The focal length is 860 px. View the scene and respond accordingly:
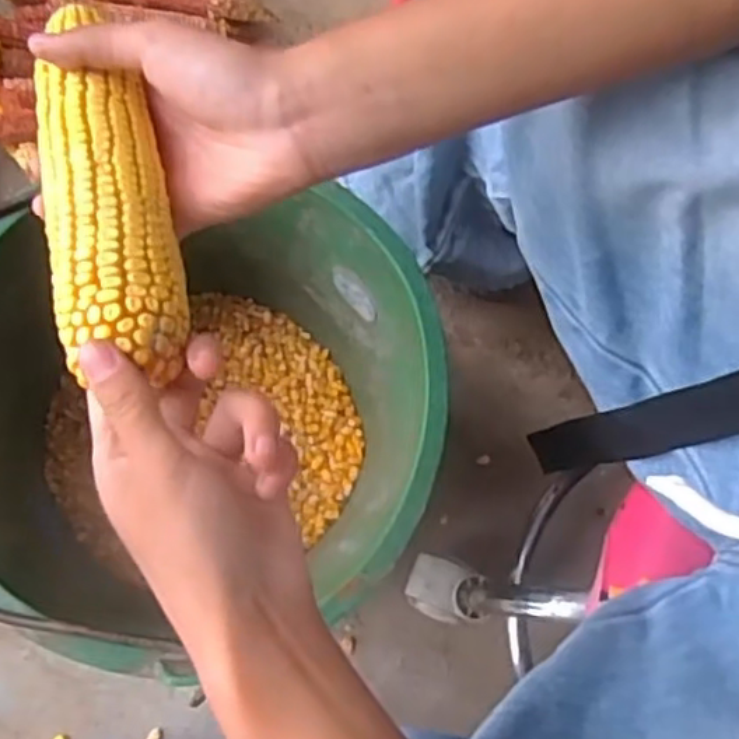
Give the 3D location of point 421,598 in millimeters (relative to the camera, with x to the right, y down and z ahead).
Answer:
(40, 180, 683)

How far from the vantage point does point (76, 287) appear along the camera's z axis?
29.7cm

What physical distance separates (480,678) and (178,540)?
0.506 metres

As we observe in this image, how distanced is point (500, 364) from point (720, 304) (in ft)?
1.184

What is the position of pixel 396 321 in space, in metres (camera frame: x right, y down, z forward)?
(0.017, -0.031, 0.550)

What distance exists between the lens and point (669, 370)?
460 mm

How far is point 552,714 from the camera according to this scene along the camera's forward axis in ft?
1.293

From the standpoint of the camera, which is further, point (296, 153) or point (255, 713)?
point (296, 153)

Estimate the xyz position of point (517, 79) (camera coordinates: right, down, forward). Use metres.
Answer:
(0.053, -0.105, 0.312)

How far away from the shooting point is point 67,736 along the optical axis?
667 mm

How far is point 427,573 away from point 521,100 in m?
0.447

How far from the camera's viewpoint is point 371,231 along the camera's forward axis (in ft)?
1.758

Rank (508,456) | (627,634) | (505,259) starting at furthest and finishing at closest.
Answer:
(508,456) > (505,259) > (627,634)

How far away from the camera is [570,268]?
447 millimetres

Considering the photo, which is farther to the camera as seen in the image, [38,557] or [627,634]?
[38,557]

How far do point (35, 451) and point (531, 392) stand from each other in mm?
426

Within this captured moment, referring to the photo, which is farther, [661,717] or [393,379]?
[393,379]

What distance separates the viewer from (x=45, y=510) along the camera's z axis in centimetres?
64.9

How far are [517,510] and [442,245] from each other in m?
0.258

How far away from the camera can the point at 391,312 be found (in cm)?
55.8

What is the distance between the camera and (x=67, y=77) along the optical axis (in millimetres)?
323

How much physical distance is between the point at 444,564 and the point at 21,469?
33.9 centimetres

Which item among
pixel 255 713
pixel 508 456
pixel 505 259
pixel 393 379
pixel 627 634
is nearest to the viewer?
pixel 255 713
